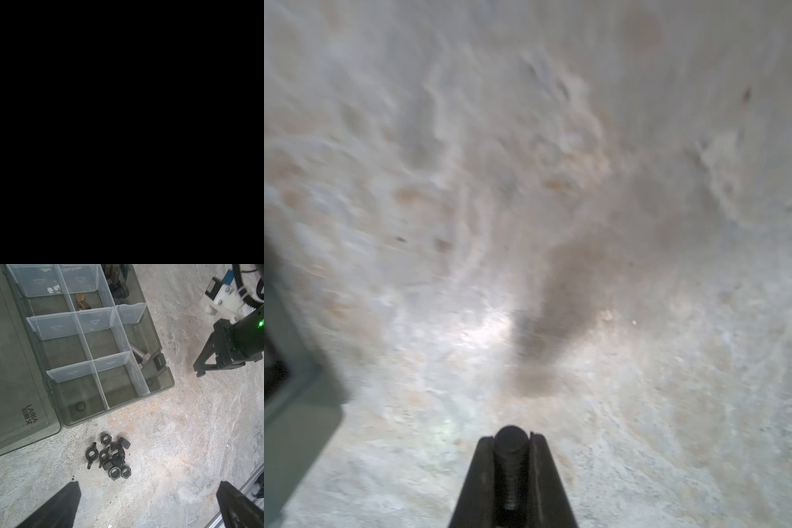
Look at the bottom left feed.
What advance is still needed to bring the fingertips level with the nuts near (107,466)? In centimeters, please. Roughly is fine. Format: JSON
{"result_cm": 12}
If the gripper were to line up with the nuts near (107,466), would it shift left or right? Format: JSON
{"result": "left"}
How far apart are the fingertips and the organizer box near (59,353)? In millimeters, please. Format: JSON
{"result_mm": 263}
